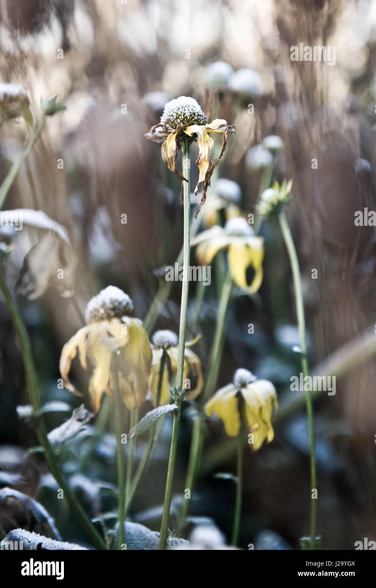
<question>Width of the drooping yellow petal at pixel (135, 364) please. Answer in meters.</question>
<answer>0.013</answer>
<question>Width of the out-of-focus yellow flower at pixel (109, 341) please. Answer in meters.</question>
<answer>0.036</answer>
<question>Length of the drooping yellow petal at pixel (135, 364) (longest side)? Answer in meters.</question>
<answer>0.037</answer>
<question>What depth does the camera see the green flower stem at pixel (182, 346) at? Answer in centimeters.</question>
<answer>22.6</answer>
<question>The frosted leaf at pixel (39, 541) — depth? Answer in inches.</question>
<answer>10.0</answer>
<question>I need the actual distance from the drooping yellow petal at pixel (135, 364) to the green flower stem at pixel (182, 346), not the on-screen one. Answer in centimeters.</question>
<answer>4.6</answer>
